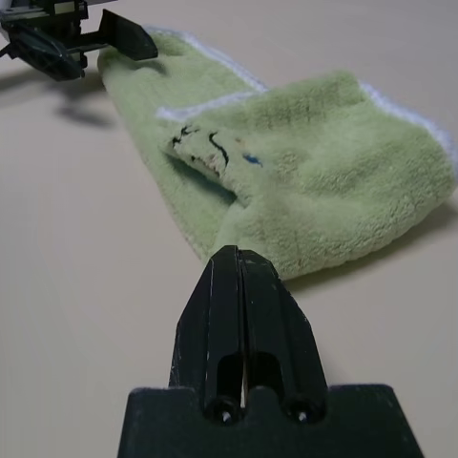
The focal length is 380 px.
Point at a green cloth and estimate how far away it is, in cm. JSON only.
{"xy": [309, 172], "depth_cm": 19.1}
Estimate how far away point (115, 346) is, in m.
0.16
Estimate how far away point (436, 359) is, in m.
0.15
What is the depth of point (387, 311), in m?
0.17
